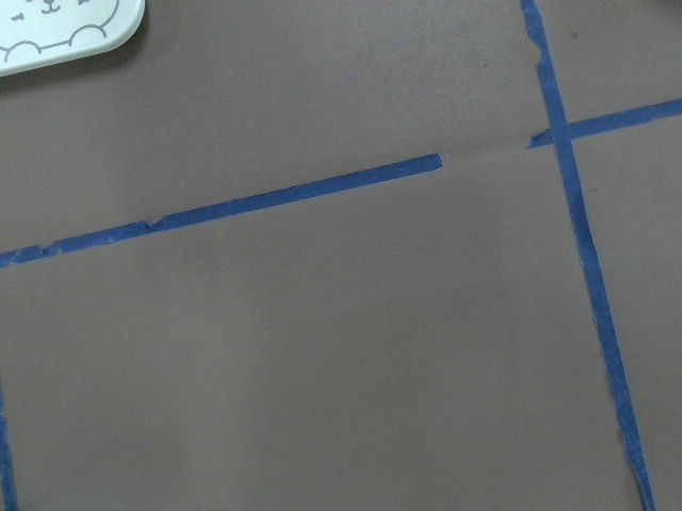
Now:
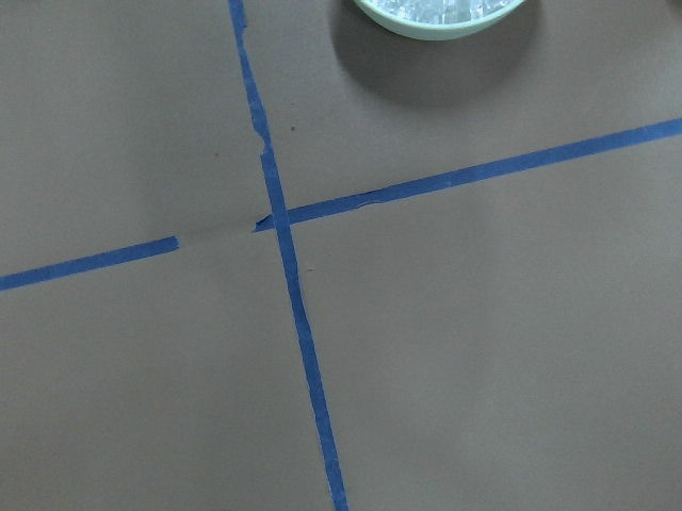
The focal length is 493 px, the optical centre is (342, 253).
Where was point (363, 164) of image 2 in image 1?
[657, 72]
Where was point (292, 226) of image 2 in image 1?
[574, 141]
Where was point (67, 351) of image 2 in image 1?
[315, 279]
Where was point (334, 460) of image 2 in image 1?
[626, 404]
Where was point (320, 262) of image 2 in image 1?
[607, 180]
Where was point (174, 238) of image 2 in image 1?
[437, 156]
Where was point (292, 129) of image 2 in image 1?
[573, 35]
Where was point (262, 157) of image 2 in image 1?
[538, 66]
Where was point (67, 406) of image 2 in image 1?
[313, 338]
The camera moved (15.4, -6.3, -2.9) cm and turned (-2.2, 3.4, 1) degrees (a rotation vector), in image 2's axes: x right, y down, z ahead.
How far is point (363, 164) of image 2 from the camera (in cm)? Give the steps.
In image 1: (657, 72)
Lens distortion: small
Corrected for the turn = (657, 72) rotated by (2.2, -3.4, -1) degrees = (618, 52)
Shift in x = 618 - 363 = 255 px
Pixels from centre = 618 - 342 = 276 px
Depth = (focal length * move right - pixels from centre * move ahead) / shift = (493 * 15.4 - 276 * (-2.9)) / 255 = (7592.2 - (-800.4)) / 255 = 8392.6 / 255 = 32.9 cm
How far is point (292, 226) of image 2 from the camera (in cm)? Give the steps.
In image 1: (574, 141)
Lens distortion: small
Corrected for the turn = (574, 141) rotated by (2.2, -3.4, -1) degrees = (539, 120)
Shift in x = 539 - 292 = 247 px
Pixels from centre = 539 - 342 = 197 px
Depth = (focal length * move right - pixels from centre * move ahead) / shift = (493 * 15.4 - 197 * (-2.9)) / 247 = (7592.2 - (-571.3)) / 247 = 8163.5 / 247 = 33.1 cm
